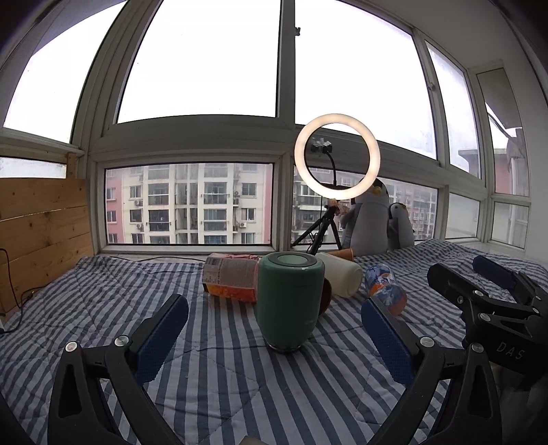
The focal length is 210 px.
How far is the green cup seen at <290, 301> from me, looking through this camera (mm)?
About 212 mm.

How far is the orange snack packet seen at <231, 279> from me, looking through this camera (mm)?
About 337 mm.

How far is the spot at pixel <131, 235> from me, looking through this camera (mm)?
About 643 mm.

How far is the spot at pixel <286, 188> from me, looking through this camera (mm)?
About 673 mm.

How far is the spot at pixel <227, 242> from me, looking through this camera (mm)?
About 728 mm.

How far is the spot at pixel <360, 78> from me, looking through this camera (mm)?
About 690 mm.

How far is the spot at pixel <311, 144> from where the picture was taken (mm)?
About 617 mm.

